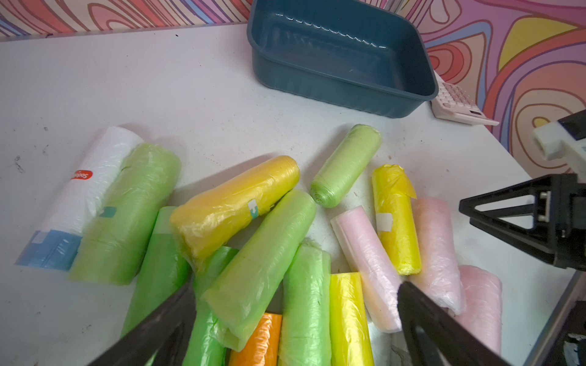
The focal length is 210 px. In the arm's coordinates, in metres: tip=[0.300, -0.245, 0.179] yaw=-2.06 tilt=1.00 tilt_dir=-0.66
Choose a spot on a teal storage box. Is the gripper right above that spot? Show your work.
Teal storage box: pixel (342, 83)
Spot straight below the gripper: (264, 298)
Offset right in the image ≈ 0.107 m
Offset up in the image ≈ 0.294 m
Image right, in the arm's axes = (cos(yaw), sin(yaw)) = (cos(-2.06), sin(-2.06)) = (-0.470, -0.883)
Image up, in the arm's axes = (-sin(yaw), cos(yaw)) = (0.883, -0.470)
Move = offset right × image right + offset up × image up = 0.107 × (-0.470, -0.883) + 0.294 × (0.883, -0.470) = (0.209, -0.233) m
New position = tip + move = (0.300, -0.245) + (0.209, -0.233) = (0.509, -0.478) m
Length of the move = √(0.209² + (-0.233)²) = 0.313 m
Lined up (within 0.02 m)? 0.313 ≥ 0.02, so no
